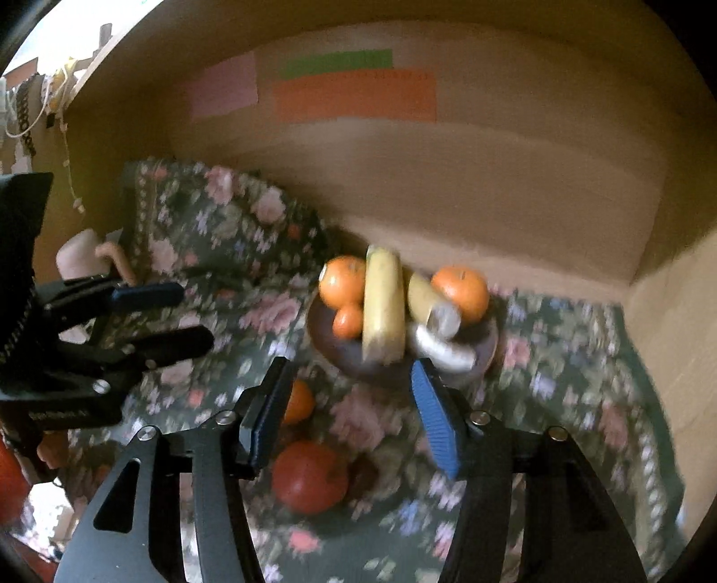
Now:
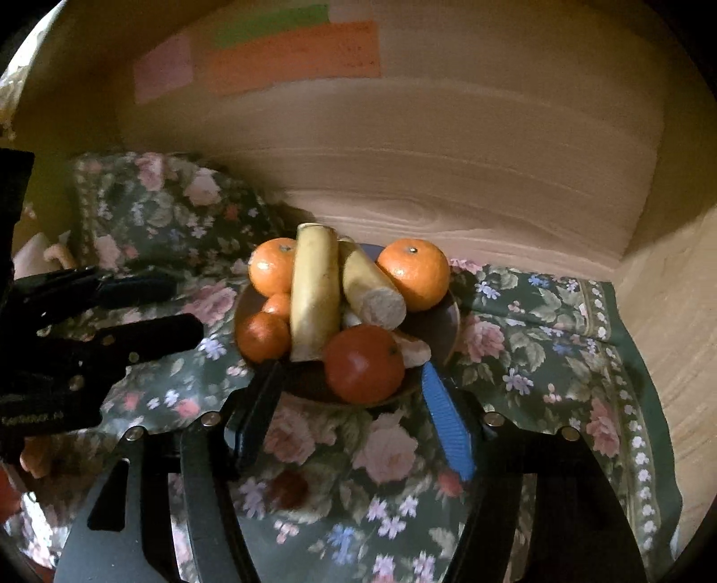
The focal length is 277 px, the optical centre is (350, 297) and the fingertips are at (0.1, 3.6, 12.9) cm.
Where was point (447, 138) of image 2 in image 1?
[489, 178]
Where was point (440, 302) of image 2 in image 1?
[482, 319]
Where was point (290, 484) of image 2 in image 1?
[363, 467]
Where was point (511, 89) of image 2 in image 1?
[546, 137]
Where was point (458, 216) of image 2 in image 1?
[493, 245]
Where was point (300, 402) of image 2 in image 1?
[369, 397]
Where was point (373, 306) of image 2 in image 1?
[437, 319]
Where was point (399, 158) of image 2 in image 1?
[448, 194]
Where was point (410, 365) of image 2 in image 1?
[459, 369]
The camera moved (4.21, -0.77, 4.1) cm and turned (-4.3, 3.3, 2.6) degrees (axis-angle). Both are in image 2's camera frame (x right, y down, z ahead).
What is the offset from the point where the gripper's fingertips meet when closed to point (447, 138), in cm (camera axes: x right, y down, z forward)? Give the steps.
Match in image 1: (489, 178)
Lens distortion: too large to triangulate
Depth ≈ 22.4 cm
Right of the camera ≈ 9.3 cm
Down from the camera ≈ -15.2 cm
Offset = (right, down, depth) - fingertips = (9.3, -15.2, 22.4) - (0.1, 3.6, 12.9) = (9.2, -18.8, 9.5) cm
Is that point where the fingertips would close? no
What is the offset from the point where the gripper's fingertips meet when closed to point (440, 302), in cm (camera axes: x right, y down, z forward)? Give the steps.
Match in image 1: (482, 319)
Lens distortion: too large to triangulate
Depth ≈ 24.0 cm
Right of the camera ≈ 8.0 cm
Down from the camera ≈ 0.5 cm
Offset = (right, down, depth) - fingertips = (8.0, 0.5, 24.0) - (0.1, 3.6, 12.9) = (7.9, -3.1, 11.1) cm
Is that point where the fingertips would close? no
